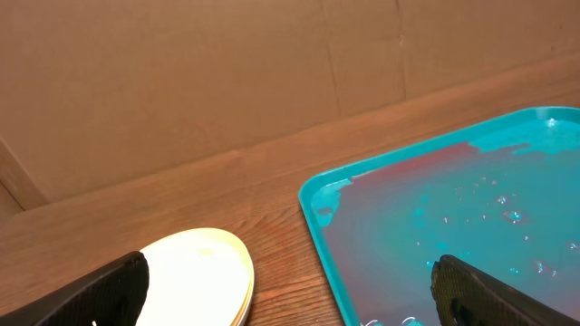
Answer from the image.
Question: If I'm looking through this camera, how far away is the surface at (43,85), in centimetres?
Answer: About 53.3 cm

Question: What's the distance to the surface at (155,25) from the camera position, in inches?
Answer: About 20.3 in

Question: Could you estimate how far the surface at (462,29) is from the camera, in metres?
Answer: About 0.587 m

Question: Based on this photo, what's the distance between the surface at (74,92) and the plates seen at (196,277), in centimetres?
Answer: About 45.2 cm

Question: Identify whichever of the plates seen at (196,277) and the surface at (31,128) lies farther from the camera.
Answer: The surface at (31,128)

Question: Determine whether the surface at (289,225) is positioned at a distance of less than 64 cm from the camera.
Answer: Yes

